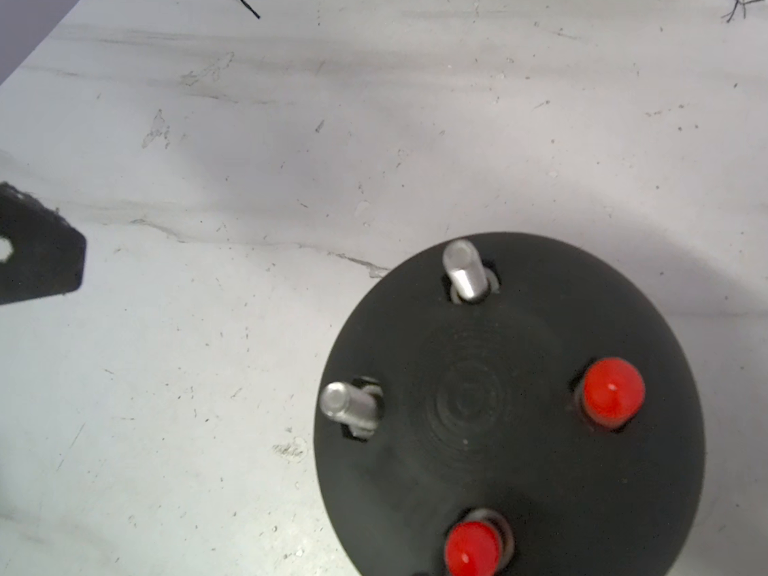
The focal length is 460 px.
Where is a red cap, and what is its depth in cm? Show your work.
Location: (611, 385)
Endpoints: (587, 415), (634, 368)
Size in the image = √((634 - 587)² + (415 - 368)²) = 66 px
True size ≈ 1.2 cm
Distance = focal length × true size / size in the image = 460 × 1.2 / 66 = 8.4 cm
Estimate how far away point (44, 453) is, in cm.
27.0
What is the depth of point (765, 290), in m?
0.202
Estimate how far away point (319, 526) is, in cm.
22.1
